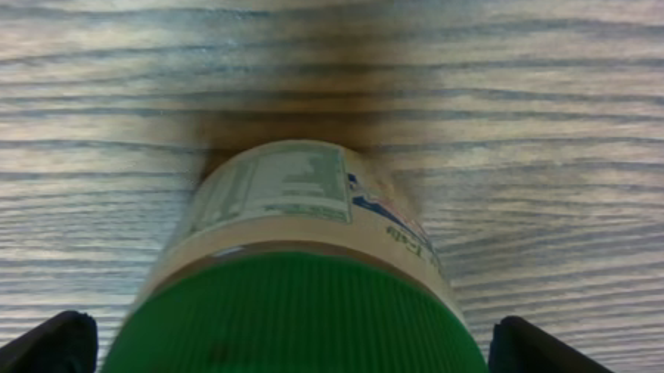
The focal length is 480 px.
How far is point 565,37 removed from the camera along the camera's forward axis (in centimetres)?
12.1

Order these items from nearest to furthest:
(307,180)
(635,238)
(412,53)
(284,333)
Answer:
(284,333)
(307,180)
(412,53)
(635,238)

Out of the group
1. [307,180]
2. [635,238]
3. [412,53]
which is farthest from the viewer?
[635,238]

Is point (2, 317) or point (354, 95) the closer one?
point (354, 95)

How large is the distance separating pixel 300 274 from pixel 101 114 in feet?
0.27

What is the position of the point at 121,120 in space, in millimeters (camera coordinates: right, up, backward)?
(-57, 18, -124)

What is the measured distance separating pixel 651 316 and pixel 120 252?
0.16 metres

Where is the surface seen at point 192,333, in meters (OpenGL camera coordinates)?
(-0.019, -0.020, -0.065)

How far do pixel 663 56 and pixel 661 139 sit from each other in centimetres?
2.2

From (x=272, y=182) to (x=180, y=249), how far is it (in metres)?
0.02

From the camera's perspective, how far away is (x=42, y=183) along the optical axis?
130mm

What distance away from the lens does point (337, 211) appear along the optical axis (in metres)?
0.09

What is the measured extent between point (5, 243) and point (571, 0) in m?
0.17

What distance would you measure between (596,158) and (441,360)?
0.09 m

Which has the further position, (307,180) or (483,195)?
(483,195)

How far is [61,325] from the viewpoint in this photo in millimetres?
82

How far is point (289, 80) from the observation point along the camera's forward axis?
0.12m

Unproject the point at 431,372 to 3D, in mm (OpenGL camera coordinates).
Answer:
(13, -25, -66)

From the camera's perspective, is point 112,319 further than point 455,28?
Yes

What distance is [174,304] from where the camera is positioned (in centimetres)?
7.2

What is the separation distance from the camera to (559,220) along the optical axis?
0.461 feet

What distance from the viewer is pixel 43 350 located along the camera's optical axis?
75mm

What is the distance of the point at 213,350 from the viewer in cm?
6.2
